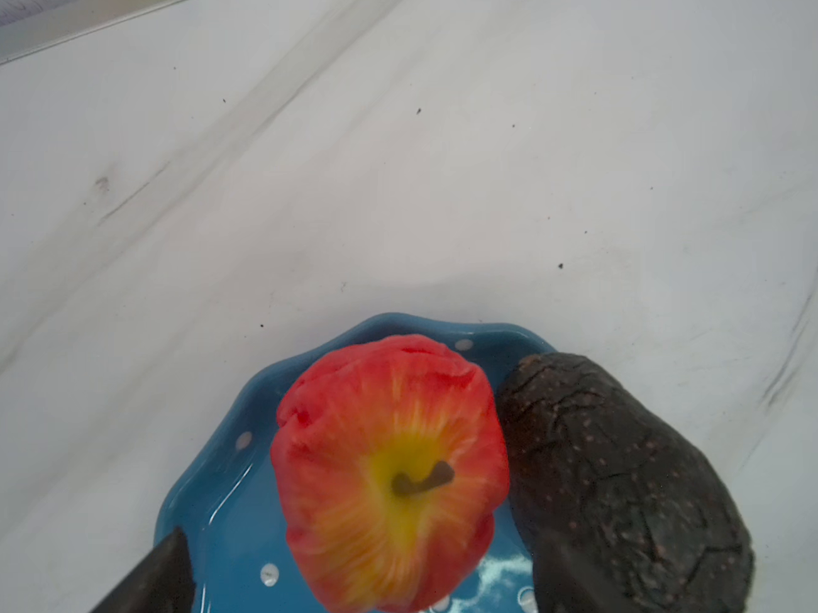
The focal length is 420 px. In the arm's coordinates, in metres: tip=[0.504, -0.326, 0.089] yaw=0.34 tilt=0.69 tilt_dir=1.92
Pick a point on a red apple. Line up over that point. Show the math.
Red apple: at (387, 472)
Where the gripper would land: (364, 556)
Offset right in the picture ~ 0.005 m
Offset up in the picture ~ 0.017 m
Picture right, in the arm's axes = (cos(yaw), sin(yaw)) = (cos(0.34), sin(0.34)) = (0.943, 0.333)
Picture up, in the arm's axes = (-sin(yaw), cos(yaw)) = (-0.333, 0.943)
Move = offset right * picture right + offset up * picture up = 0.005 * (0.943, 0.333) + 0.017 * (-0.333, 0.943) = (-0.001, 0.018) m
New position = tip + move = (0.504, -0.326) + (-0.001, 0.018) = (0.503, -0.308) m
Distance to move = sqrt((-0.001)**2 + 0.018**2) = 0.018 m
Lined up before the move (within 0.02 m)? 0.018 < 0.02, so yes
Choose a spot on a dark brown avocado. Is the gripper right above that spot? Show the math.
Dark brown avocado: at (629, 491)
Where the gripper would land: (364, 556)
Offset right in the picture ~ 0.067 m
Offset up in the picture ~ 0.011 m
Picture right, in the arm's axes = (cos(yaw), sin(yaw)) = (cos(0.34), sin(0.34)) = (0.943, 0.333)
Picture up, in the arm's axes = (-sin(yaw), cos(yaw)) = (-0.333, 0.943)
Move = offset right * picture right + offset up * picture up = 0.067 * (0.943, 0.333) + 0.011 * (-0.333, 0.943) = (0.060, 0.033) m
New position = tip + move = (0.504, -0.326) + (0.060, 0.033) = (0.564, -0.293) m
Distance to move = sqrt(0.060**2 + 0.033**2) = 0.068 m
Lined up (within 0.02 m)? 0.068 >= 0.02, so no
